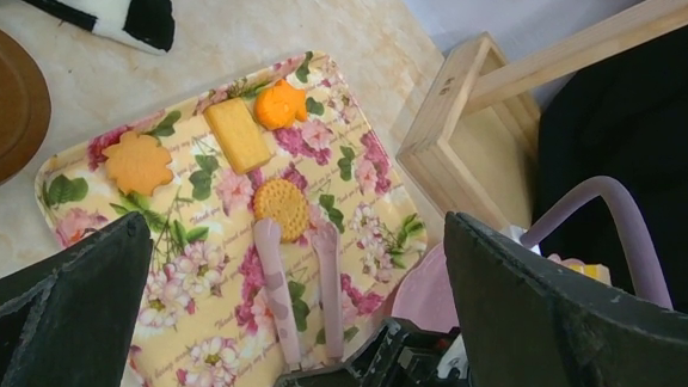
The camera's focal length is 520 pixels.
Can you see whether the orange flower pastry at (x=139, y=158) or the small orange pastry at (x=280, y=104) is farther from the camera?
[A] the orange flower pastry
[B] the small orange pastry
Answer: [B]
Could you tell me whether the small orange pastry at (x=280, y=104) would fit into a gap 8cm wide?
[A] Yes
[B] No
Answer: [A]
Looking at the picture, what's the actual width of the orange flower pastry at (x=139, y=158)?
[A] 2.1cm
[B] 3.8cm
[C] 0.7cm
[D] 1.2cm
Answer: [B]
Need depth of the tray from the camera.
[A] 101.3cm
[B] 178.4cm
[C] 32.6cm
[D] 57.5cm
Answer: [C]
